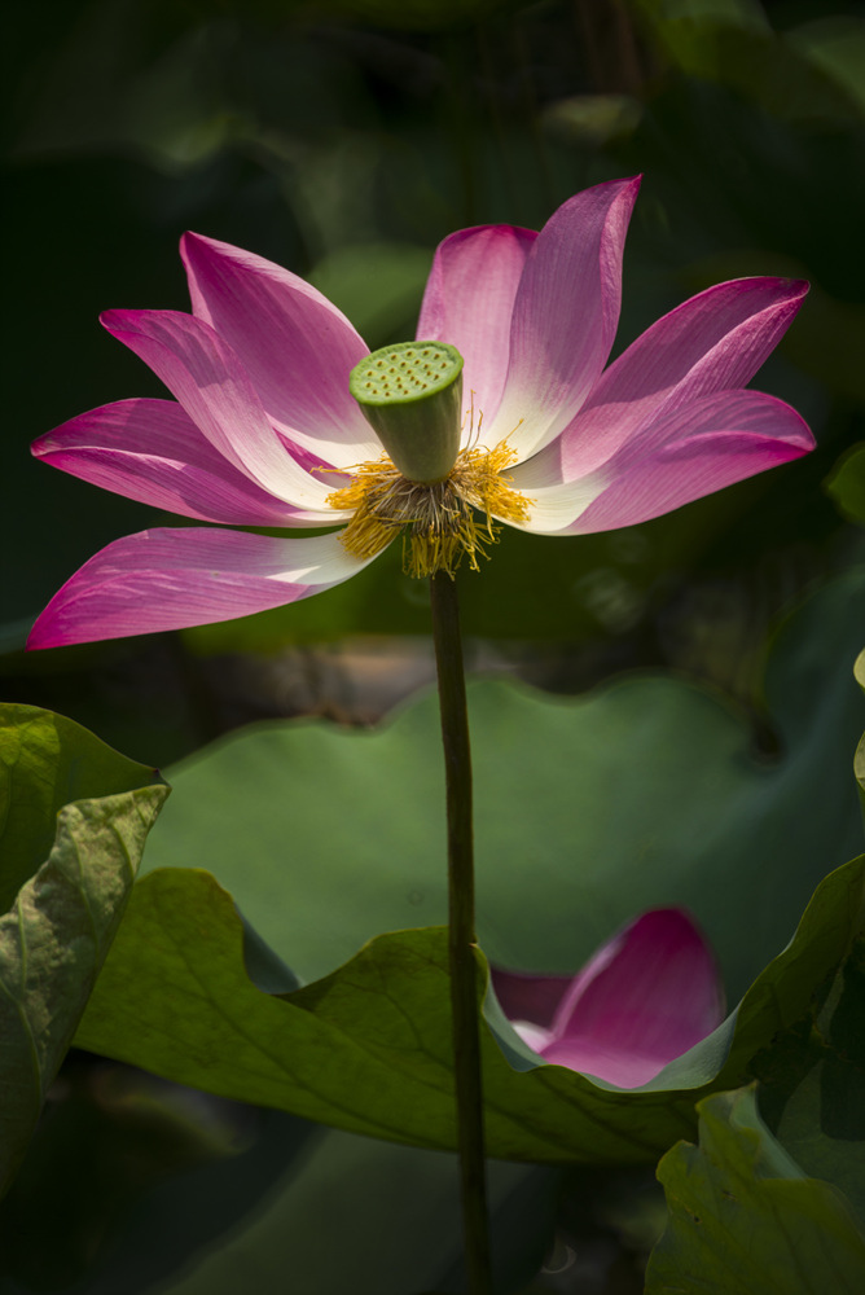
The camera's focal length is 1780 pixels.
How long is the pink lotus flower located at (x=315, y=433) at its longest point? approximately 22.2 cm
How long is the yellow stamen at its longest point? approximately 5.5 cm
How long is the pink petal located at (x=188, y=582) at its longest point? approximately 8.8 cm
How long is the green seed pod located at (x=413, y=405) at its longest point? approximately 4.0 cm
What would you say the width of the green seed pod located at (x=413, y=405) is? approximately 2.7 cm
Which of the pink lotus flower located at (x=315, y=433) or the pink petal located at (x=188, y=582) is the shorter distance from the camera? the pink petal
